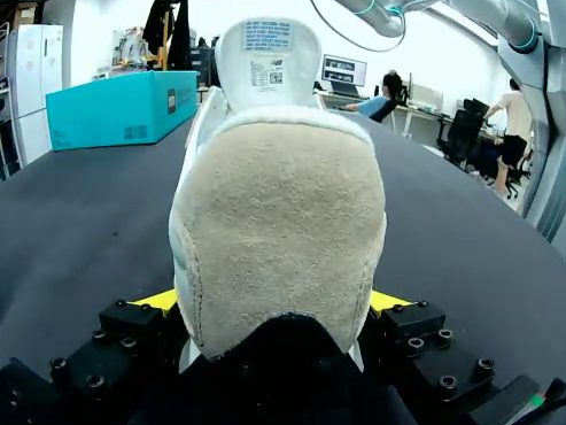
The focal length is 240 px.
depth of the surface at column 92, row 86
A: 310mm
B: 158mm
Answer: A
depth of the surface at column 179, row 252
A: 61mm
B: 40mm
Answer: A
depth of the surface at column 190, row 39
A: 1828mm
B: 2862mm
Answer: A
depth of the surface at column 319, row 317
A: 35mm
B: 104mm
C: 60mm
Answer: C
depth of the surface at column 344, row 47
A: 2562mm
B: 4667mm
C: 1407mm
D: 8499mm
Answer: A
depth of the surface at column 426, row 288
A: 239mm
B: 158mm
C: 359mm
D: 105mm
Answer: B
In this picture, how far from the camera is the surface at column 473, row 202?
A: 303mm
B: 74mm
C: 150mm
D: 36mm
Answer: A
